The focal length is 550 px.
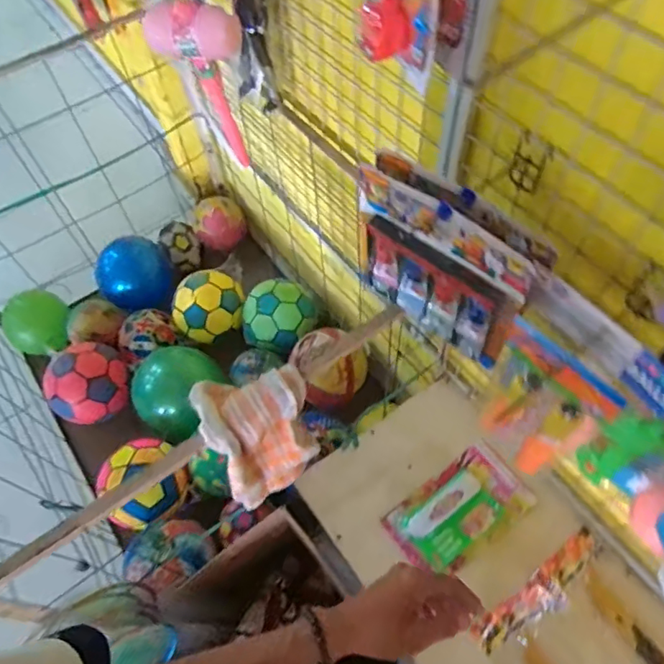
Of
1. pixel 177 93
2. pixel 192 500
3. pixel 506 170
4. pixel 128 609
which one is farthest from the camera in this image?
pixel 177 93

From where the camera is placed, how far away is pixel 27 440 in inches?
52.30

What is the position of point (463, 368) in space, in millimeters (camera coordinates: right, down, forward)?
(258, 71, 1077)

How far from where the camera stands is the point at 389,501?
3.381 feet

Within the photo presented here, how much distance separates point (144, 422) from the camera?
1422 mm

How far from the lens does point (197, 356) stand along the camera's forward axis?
1505 millimetres

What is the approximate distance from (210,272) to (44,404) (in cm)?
54.2

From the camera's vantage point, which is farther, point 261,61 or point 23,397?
point 23,397

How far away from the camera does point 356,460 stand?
1.06 metres

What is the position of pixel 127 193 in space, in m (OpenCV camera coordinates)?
(-0.611, -0.413, 1.633)

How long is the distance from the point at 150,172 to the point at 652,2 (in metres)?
1.49

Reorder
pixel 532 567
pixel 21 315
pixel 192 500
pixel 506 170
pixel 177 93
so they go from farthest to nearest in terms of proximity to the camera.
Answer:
pixel 21 315 > pixel 177 93 > pixel 192 500 > pixel 532 567 > pixel 506 170

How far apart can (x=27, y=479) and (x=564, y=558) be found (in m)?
1.07

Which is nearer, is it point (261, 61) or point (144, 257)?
point (261, 61)

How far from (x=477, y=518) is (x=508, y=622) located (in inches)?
6.53

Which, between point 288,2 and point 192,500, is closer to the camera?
point 288,2

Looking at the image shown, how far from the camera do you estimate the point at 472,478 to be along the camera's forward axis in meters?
0.97

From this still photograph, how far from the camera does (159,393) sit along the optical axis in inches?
54.98

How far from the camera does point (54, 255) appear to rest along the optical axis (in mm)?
1626

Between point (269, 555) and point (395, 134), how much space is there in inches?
34.06

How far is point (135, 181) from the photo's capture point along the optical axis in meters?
1.64

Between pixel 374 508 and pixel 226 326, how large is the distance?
27.68 inches

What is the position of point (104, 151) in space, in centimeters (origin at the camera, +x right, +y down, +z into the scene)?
(-63.3, -50.1, 152.3)
